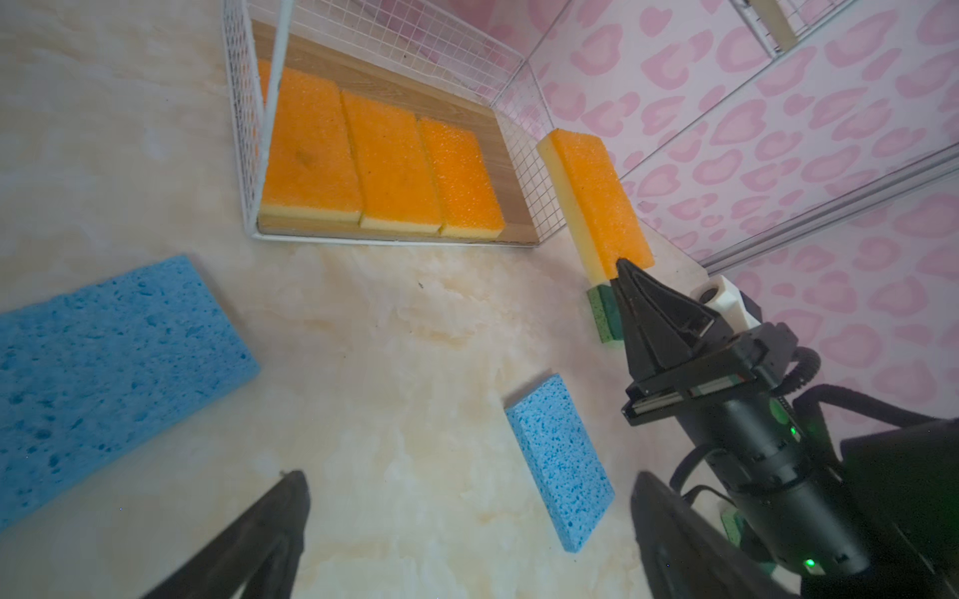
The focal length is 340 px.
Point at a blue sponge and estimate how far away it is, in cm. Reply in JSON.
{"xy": [118, 356], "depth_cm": 16.1}
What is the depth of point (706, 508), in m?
0.420
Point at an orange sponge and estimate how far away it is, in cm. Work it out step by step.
Position in the image: (467, 196)
Opposite edges: (452, 126), (474, 238)
Span in the image = √((474 - 452)² + (238 - 126)²) = 114 px
True span ≈ 11.7 cm
Depth = focal length × true span / span in the image = 340 × 11.7 / 114 = 34.9 cm
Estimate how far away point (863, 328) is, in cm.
57.2
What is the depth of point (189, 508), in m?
0.168
